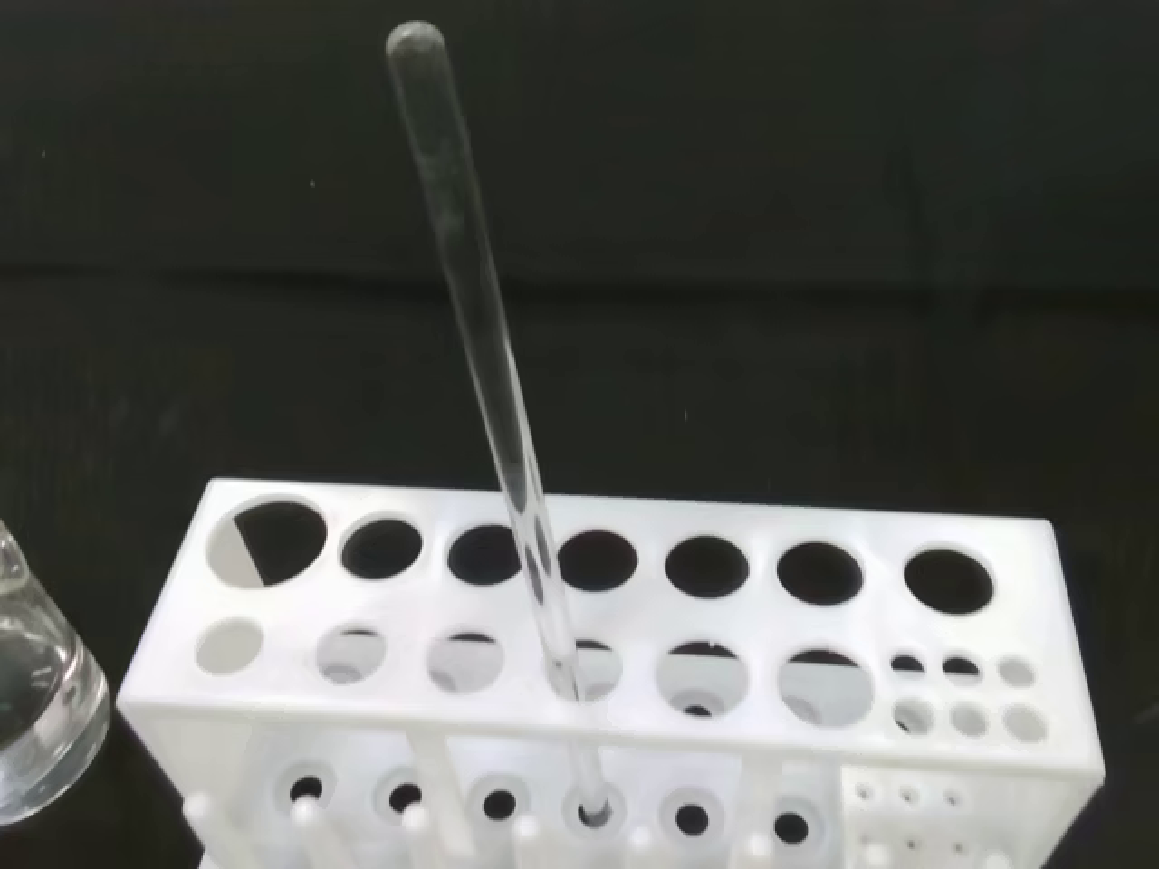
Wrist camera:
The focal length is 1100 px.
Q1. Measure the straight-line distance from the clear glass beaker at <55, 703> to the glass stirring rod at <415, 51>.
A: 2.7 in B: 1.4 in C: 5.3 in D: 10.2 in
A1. D

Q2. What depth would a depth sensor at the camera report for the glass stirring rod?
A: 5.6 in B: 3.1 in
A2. A

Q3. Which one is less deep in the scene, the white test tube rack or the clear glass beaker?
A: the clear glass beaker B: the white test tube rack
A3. B

